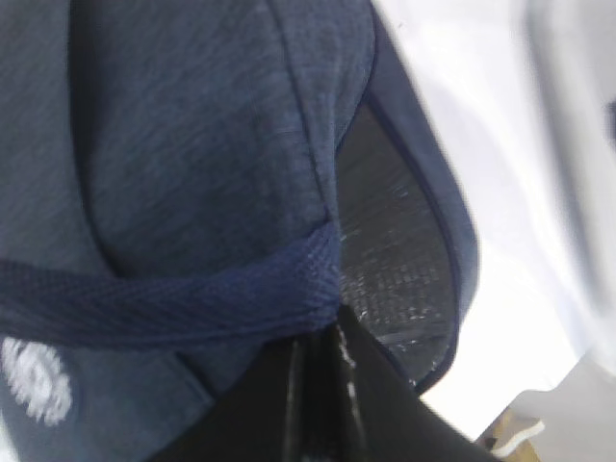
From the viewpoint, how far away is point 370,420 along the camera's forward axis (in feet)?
0.230

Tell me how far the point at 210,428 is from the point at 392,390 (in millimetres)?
30

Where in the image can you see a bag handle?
[172,302]

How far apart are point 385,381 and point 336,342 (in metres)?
0.016

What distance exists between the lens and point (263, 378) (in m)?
0.083

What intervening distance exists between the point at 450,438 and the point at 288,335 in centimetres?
4.0

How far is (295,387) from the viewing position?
0.269 feet

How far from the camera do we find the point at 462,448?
0.207 ft

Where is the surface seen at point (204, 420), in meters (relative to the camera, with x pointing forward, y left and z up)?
(0.071, 0.016, -0.030)

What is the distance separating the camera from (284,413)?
2.84 inches

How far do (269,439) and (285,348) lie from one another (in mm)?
28

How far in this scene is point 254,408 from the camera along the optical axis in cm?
7.4

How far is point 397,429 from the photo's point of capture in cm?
6.8

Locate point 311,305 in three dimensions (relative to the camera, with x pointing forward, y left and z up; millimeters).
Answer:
(97, 0, -19)

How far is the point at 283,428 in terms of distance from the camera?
0.068m
